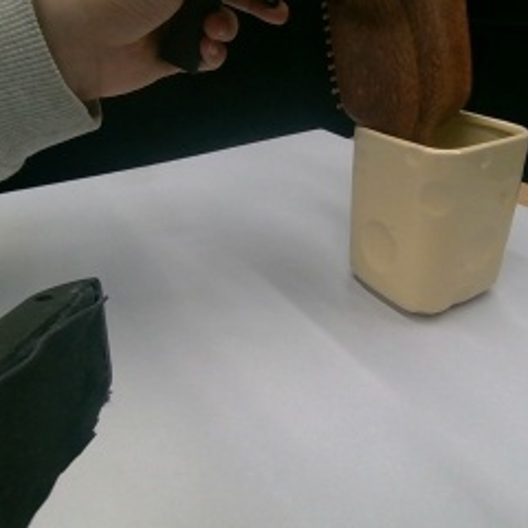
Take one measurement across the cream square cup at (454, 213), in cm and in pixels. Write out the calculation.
Actual size: about 9.5 cm
Edges: (353, 209), (511, 216)
Size in pixels = sqrt((511 - 353)^2 + (216 - 209)^2) = 158 px
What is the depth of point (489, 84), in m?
1.62
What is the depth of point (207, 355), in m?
0.28
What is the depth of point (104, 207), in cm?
45.4
